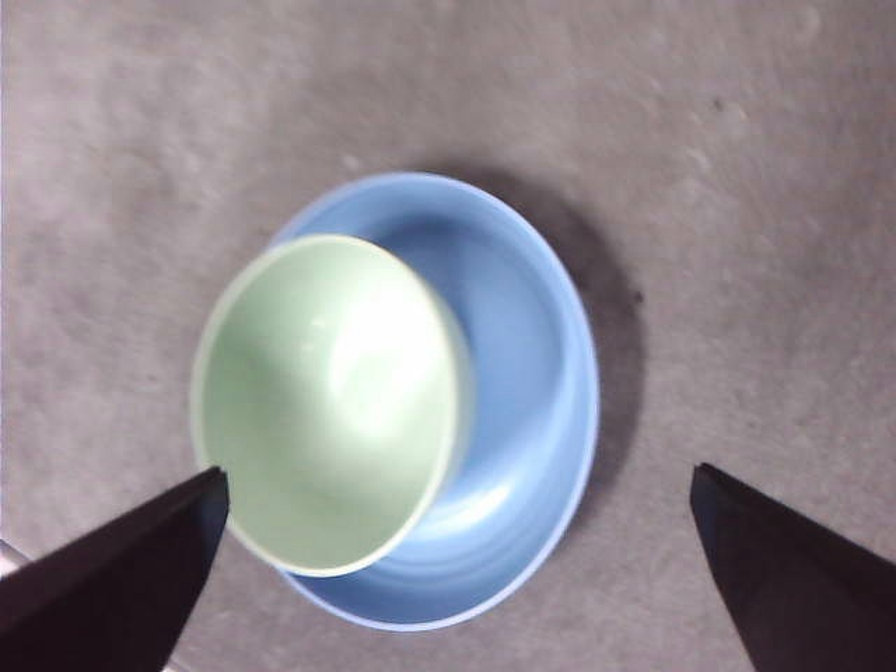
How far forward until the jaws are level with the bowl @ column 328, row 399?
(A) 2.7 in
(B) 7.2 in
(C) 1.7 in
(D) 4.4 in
(B) 7.2 in

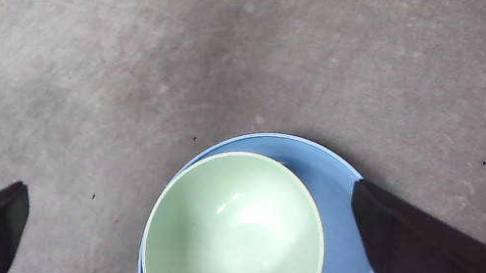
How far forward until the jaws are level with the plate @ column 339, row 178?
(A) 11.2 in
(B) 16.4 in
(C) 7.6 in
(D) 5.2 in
(C) 7.6 in

